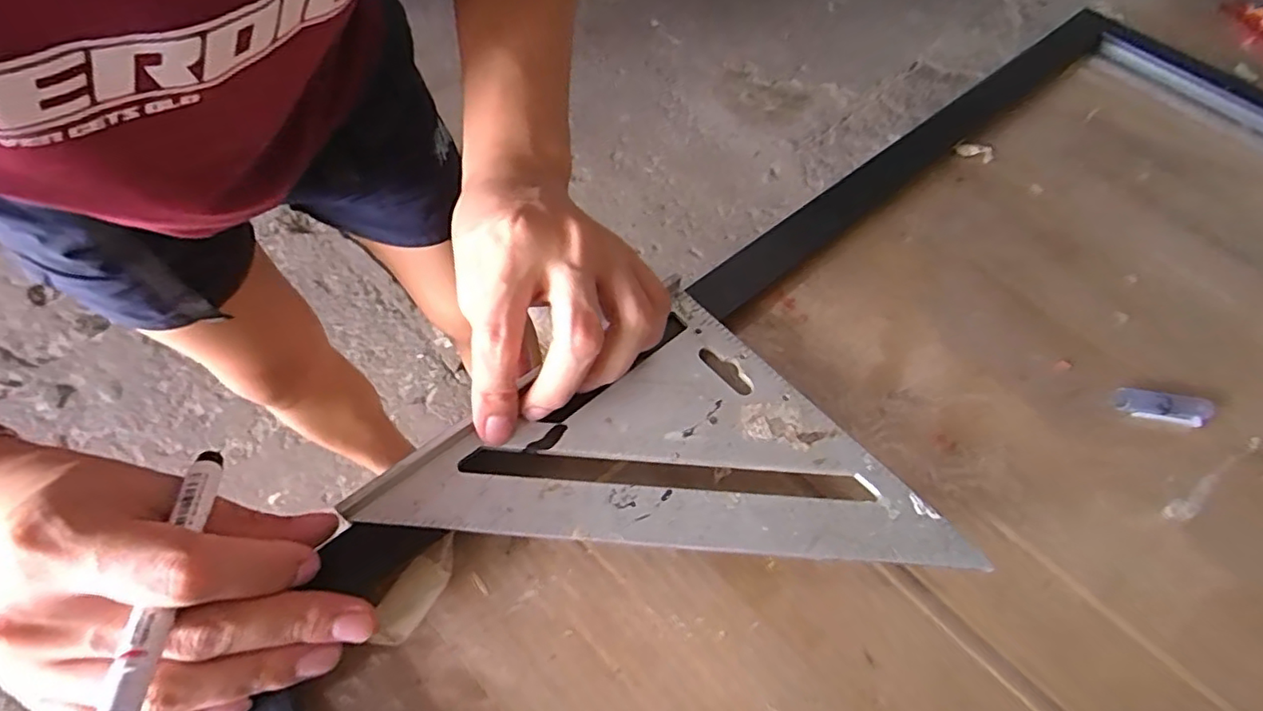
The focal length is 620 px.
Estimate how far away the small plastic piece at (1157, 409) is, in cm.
31.6
